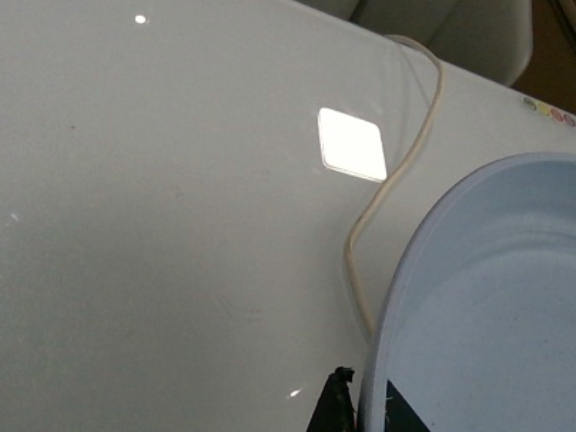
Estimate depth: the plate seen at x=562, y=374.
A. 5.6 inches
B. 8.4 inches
A
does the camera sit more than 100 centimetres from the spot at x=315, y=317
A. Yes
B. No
B
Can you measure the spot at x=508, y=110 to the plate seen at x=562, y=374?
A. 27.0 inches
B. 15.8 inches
A
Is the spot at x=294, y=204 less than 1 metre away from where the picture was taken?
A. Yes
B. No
A
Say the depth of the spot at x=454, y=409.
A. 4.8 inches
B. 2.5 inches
A
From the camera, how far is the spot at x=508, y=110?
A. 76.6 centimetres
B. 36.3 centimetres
A
